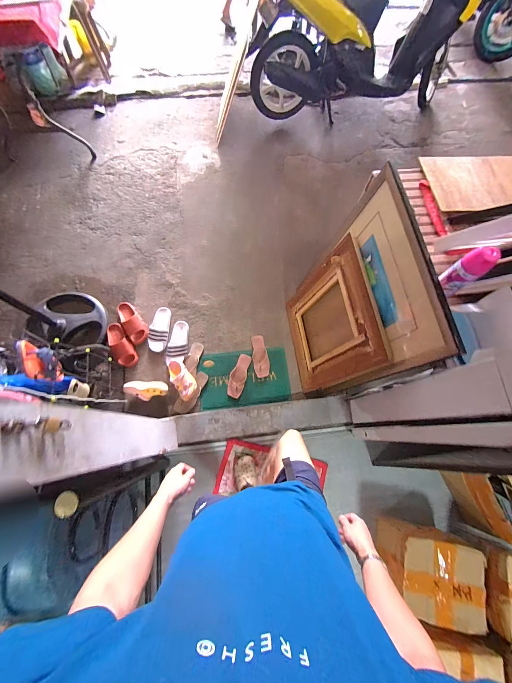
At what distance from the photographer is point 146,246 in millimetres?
1748

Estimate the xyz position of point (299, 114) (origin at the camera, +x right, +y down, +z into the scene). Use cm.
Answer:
(33.6, -176.5, 209.5)

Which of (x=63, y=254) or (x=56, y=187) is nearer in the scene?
(x=63, y=254)

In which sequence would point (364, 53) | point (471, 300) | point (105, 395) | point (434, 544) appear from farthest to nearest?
point (364, 53) → point (105, 395) → point (434, 544) → point (471, 300)

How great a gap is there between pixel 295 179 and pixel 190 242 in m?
0.927

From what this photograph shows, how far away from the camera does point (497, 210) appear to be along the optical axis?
0.775 meters

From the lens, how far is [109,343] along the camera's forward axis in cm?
152.6

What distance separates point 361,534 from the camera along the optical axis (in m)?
0.615

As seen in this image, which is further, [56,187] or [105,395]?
[56,187]

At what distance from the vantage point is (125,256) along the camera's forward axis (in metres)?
1.732

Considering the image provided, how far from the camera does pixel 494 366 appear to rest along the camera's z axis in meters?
0.596

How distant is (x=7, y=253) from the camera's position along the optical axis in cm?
166.7

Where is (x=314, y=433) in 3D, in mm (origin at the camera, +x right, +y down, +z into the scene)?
(308, 482, 1421)

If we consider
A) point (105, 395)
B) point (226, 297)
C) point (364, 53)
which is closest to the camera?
point (105, 395)

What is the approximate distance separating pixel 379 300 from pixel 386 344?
17.0cm

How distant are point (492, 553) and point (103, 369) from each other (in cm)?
191.6

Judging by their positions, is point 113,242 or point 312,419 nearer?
point 312,419

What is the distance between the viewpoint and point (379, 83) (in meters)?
1.963

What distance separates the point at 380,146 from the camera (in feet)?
7.182

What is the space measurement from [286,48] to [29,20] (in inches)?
57.82

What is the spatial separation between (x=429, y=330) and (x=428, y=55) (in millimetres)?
2319

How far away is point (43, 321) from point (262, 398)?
50.42 inches

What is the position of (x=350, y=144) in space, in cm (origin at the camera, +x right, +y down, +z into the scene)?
(75.6, -156.5, 215.0)
